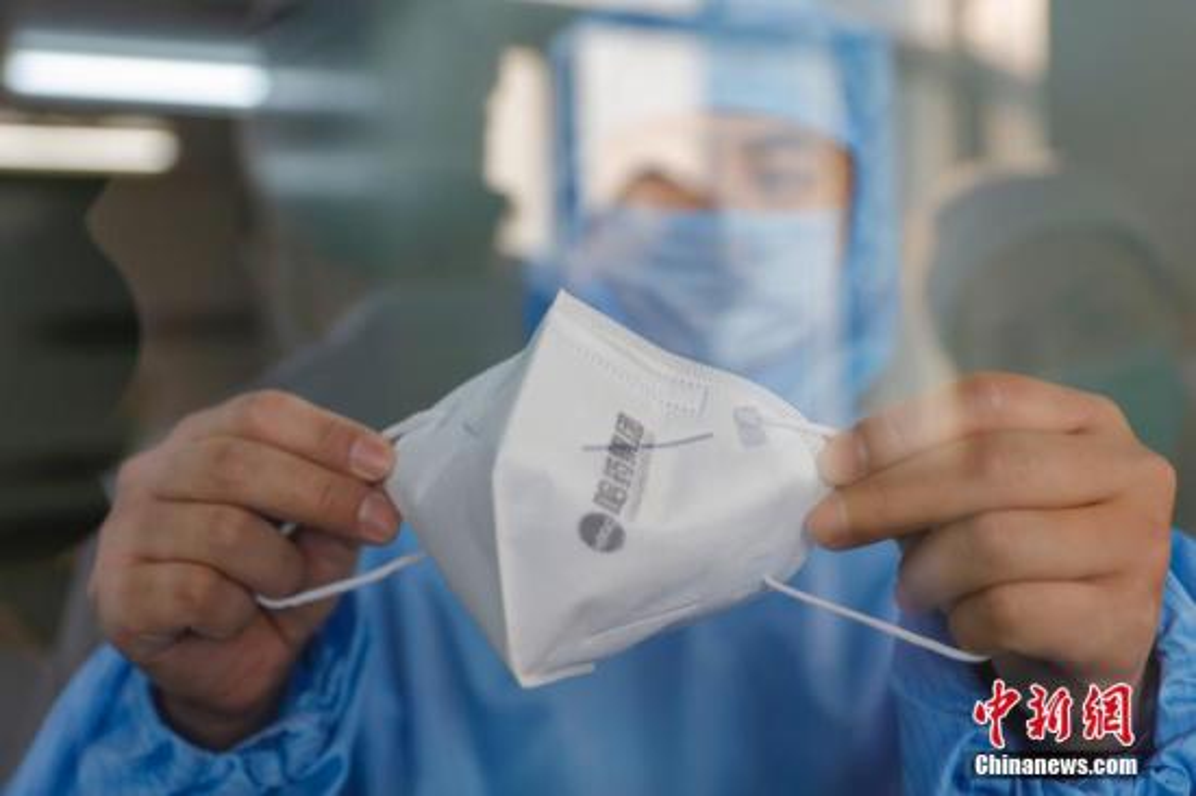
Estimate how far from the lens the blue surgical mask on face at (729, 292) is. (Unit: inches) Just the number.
42.3
